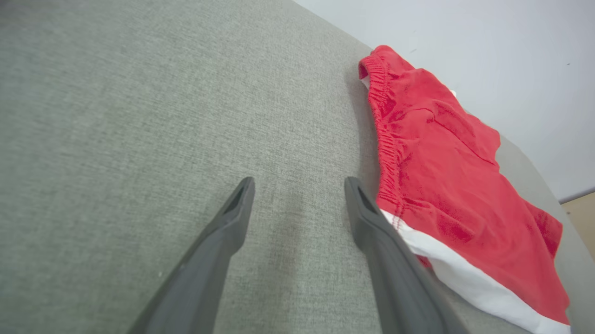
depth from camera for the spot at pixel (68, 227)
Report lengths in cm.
8.1 cm.

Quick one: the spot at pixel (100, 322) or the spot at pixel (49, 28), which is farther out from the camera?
The spot at pixel (49, 28).

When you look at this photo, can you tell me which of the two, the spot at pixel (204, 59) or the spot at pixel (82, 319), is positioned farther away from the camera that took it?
The spot at pixel (204, 59).

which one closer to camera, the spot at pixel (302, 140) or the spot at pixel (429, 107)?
The spot at pixel (302, 140).

